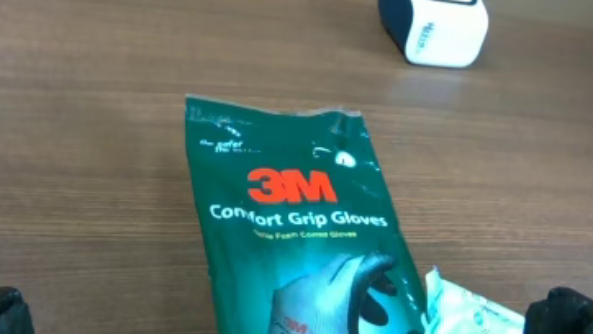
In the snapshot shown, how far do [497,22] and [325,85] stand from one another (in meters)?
0.342

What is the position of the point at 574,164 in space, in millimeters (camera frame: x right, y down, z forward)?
(249, -3, 479)

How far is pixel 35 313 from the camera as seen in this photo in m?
0.261

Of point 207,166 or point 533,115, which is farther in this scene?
point 533,115

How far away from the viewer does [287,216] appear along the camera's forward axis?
320 mm

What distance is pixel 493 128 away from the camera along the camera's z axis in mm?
491

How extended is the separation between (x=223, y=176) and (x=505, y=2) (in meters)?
0.541

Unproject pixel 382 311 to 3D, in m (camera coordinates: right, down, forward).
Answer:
(0.045, 0.076, 0.288)

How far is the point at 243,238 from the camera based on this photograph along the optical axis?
29.7 centimetres

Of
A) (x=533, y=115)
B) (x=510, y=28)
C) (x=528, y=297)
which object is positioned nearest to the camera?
(x=528, y=297)

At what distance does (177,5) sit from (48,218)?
0.959 feet

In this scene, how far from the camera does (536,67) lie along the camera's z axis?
0.614 meters

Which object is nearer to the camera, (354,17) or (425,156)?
(425,156)

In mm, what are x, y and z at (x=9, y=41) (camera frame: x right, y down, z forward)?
(-230, -100, 412)

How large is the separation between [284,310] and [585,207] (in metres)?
0.295

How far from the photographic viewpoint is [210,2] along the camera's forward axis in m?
0.540

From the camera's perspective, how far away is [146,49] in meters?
0.449

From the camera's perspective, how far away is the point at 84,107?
1.237ft

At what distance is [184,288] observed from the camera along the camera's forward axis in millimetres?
291

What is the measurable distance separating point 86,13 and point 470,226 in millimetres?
374

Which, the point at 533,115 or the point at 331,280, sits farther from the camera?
the point at 533,115

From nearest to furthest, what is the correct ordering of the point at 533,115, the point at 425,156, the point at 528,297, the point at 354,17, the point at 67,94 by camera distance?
the point at 528,297, the point at 67,94, the point at 425,156, the point at 533,115, the point at 354,17

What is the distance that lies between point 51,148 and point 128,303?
0.420 ft
